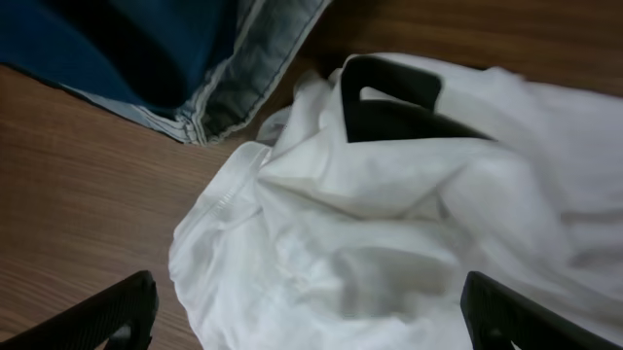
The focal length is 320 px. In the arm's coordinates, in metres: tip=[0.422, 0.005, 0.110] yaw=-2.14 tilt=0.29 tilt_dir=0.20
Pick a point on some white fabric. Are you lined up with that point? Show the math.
White fabric: at (362, 204)
Where the gripper would land: (345, 188)
Offset right in the image ~ 0.011 m
Offset up in the image ~ -0.010 m
Image right, in the arm's axes = (cos(yaw), sin(yaw)) = (cos(-2.14), sin(-2.14)) = (-0.539, -0.842)
Image up, in the arm's axes = (-sin(yaw), cos(yaw)) = (0.842, -0.539)
Move = offset right * image right + offset up * image up = 0.011 * (-0.539, -0.842) + (-0.010) * (0.842, -0.539) = (-0.014, -0.004) m
New position = tip + move = (0.422, 0.005) + (-0.014, -0.004) = (0.408, 0.001) m
Distance to move = sqrt((-0.014)**2 + (-0.004)**2) = 0.015 m
Lined up (within 0.02 m)? 0.015 < 0.02, so yes
